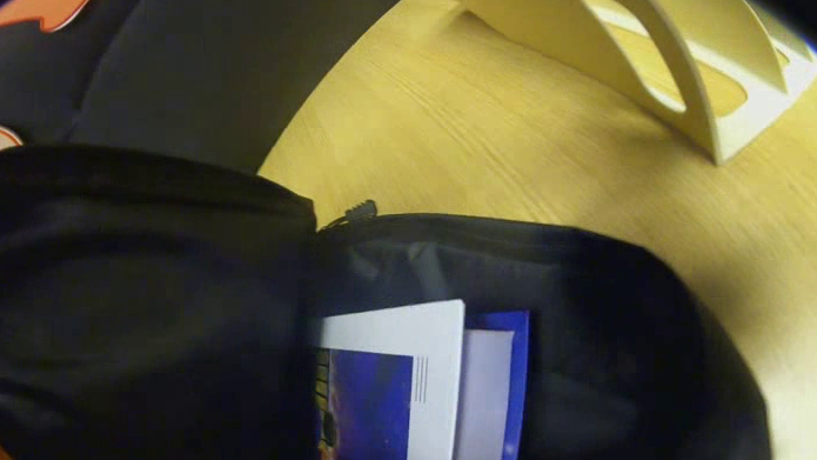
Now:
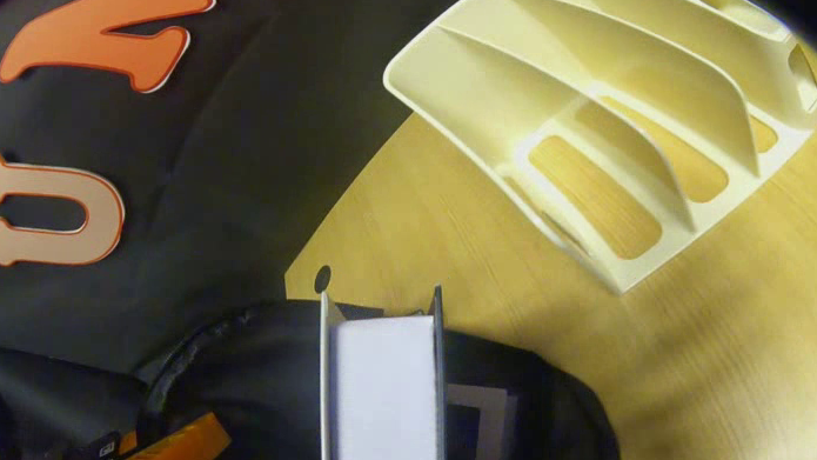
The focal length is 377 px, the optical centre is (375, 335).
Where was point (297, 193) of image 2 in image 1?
[232, 121]
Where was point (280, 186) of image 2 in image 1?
[209, 113]
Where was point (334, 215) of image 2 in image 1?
[280, 147]
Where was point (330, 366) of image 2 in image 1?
moved
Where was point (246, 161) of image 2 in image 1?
[165, 85]
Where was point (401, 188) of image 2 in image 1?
[357, 92]
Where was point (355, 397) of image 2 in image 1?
moved
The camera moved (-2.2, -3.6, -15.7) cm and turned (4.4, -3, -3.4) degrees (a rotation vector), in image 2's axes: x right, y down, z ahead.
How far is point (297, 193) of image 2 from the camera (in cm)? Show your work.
Match in image 1: (232, 121)
Lens distortion: too large to triangulate
Depth by eye: about 62.7 cm
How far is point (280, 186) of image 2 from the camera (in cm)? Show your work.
Match in image 1: (209, 113)
Lens distortion: too large to triangulate
Depth by eye: about 59.3 cm
